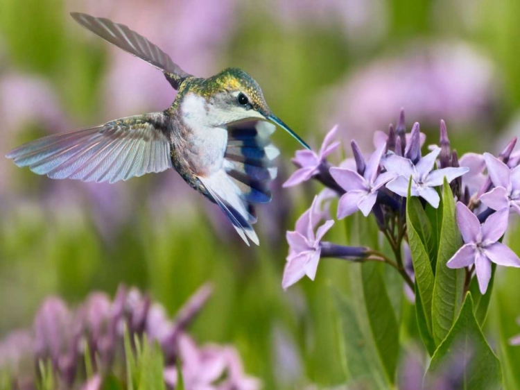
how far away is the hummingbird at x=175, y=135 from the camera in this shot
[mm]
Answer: 374 millimetres
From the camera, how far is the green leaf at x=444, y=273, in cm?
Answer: 42.7 centimetres
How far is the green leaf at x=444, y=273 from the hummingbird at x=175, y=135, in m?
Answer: 0.110 metres
